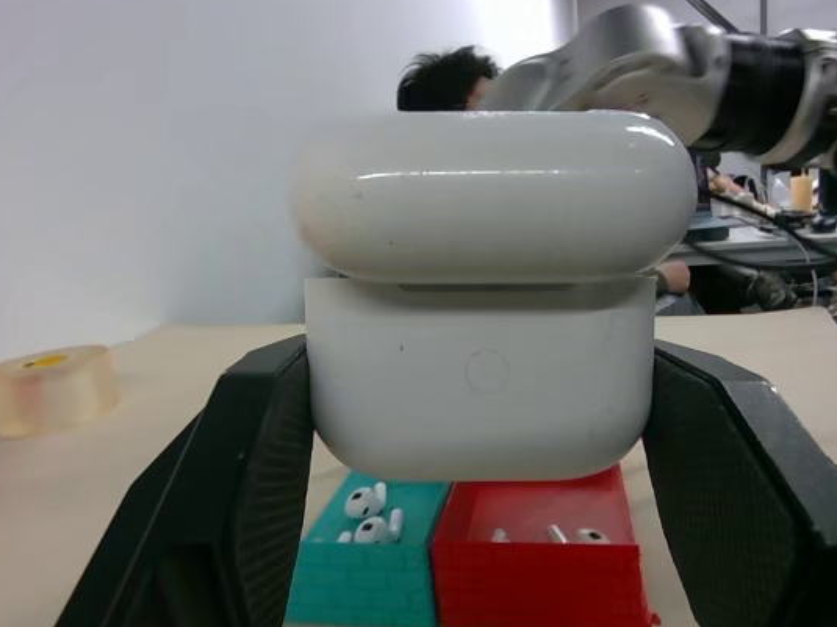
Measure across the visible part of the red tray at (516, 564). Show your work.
True size ≈ 7.0 cm
Endpoints: (433, 574), (638, 552)
Size in the image = √((638 - 433)² + (574 - 552)²) = 206 px
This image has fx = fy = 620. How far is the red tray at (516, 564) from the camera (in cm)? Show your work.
Depth = focal length · true size / size in the image = 620 · 7.0 / 206 = 21.1 cm
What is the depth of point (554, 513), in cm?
27.9
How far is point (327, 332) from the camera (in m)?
0.086
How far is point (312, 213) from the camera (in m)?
0.076
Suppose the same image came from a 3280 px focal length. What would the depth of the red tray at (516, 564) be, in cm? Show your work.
Depth = focal length · true size / size in the image = 3280 · 7.0 / 206 = 111.5 cm
